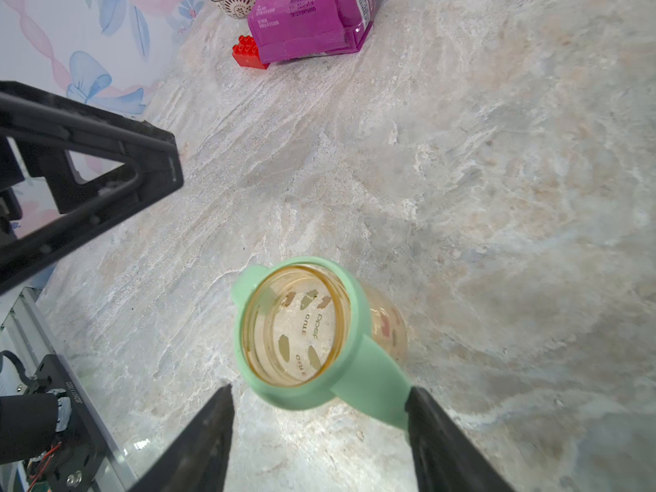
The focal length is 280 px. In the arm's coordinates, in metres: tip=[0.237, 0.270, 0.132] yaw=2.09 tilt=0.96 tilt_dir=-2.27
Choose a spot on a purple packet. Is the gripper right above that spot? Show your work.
Purple packet: pixel (295, 28)
Where the gripper would land: (343, 400)
Gap right in the picture ≈ -0.071 m
Gap up in the picture ≈ 0.339 m
Picture right, in the arm's axes = (cos(yaw), sin(yaw)) = (cos(2.09), sin(2.09)) = (-0.496, 0.868)
Picture up, in the arm's axes = (-sin(yaw), cos(yaw)) = (-0.868, -0.496)
Move = gap right · picture right + gap up · picture up = -0.071 · (-0.496, 0.868) + 0.339 · (-0.868, -0.496) = (-0.259, -0.230) m
New position = tip + move = (0.237, 0.270) + (-0.259, -0.230) = (-0.022, 0.040) m
Distance to move = √((-0.259)² + (-0.230)²) = 0.346 m
Lined up (within 0.02 m)? 0.346 ≥ 0.02, so no
